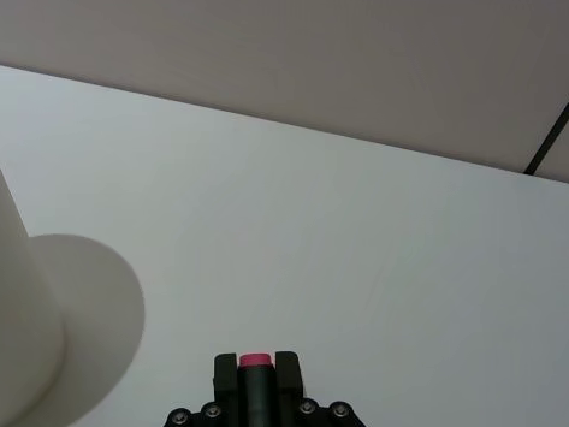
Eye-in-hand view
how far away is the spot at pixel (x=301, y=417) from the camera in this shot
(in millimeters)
~132 millimetres.
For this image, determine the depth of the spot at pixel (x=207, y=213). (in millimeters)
~232 millimetres.
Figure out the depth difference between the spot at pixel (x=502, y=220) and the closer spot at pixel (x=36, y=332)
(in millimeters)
~69 millimetres.
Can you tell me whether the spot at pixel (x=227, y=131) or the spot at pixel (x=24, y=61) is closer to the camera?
The spot at pixel (x=227, y=131).
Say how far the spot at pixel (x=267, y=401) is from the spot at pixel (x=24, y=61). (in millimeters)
~293 millimetres.
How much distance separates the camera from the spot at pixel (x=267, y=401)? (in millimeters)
~138 millimetres.
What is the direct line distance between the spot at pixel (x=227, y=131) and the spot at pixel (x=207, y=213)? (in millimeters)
~60 millimetres.
